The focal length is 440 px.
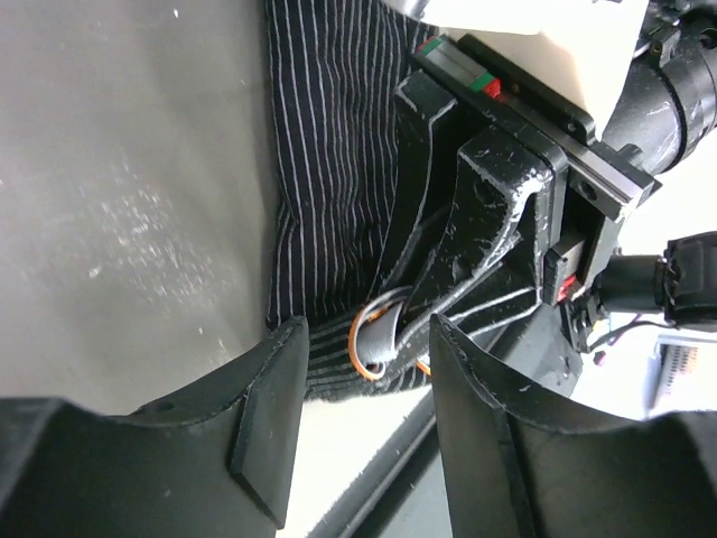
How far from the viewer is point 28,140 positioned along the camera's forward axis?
120mm

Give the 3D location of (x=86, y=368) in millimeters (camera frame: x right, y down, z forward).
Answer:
(-84, 30, 130)

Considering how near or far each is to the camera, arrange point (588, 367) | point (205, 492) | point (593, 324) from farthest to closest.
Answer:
point (588, 367) → point (593, 324) → point (205, 492)

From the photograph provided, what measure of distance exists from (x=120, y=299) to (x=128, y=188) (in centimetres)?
3.5

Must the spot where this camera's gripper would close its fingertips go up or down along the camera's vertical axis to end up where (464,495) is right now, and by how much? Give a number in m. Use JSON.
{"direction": "down", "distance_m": 0.029}

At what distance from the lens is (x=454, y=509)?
0.339 feet

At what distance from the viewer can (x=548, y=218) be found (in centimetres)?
12.6

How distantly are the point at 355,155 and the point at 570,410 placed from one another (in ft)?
0.518

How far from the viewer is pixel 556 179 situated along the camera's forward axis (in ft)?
0.364

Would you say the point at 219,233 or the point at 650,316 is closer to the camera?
the point at 219,233

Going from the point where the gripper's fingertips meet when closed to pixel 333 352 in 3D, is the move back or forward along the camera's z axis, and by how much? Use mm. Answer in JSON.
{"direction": "forward", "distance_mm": 28}

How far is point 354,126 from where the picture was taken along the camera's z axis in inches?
7.99

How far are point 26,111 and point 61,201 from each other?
0.025 metres

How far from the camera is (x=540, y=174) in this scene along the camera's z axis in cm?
10.8

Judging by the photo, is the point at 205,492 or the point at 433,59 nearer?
the point at 205,492

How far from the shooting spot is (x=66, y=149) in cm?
12.6

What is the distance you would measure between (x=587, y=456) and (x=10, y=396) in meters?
0.140

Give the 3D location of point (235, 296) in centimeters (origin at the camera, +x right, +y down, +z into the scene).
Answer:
(-4.9, 1.0, 16.8)

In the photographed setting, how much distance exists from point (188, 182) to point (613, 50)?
13.1 centimetres

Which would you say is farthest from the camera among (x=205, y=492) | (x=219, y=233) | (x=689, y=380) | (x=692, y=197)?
(x=689, y=380)

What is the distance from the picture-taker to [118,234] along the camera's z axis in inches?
5.39

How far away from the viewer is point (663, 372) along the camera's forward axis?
0.755m

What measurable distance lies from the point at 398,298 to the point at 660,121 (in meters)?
0.103

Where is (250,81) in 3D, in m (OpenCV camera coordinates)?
(-0.045, -0.074, 0.171)

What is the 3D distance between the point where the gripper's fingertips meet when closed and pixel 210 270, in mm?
61

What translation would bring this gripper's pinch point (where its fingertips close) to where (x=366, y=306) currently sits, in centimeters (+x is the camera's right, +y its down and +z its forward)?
(0.0, -0.5, 1.7)

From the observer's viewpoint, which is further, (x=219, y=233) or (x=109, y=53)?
(x=219, y=233)
